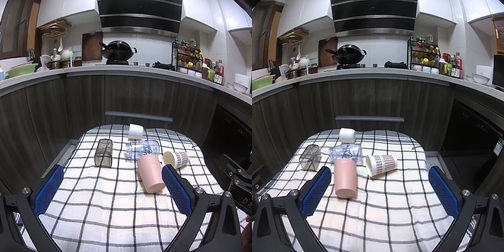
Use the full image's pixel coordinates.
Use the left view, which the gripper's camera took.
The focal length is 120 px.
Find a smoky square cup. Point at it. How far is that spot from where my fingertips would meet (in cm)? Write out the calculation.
Where the fingertips would meet: pixel (112, 162), depth ≈ 13.1 cm
Smoky square cup: pixel (104, 152), depth ≈ 38.3 cm
Ahead = object depth − fingertip depth = 38.3 − 13.1 = 25.2 cm
Right of the fingertips ≈ -2.7 cm
Down from the fingertips ≈ 3.4 cm
Total distance = √(ahead² + right² + down²) = √(25.2² + (-2.7)² + 3.4²) = 25.6 cm
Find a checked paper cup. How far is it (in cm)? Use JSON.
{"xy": [176, 159], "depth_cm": 35.3}
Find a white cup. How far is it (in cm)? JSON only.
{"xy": [135, 132], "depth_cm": 52.7}
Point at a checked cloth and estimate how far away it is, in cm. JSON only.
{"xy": [114, 203], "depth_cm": 28.3}
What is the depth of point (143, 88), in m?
0.866
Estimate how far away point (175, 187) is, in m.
0.078
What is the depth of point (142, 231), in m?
0.205
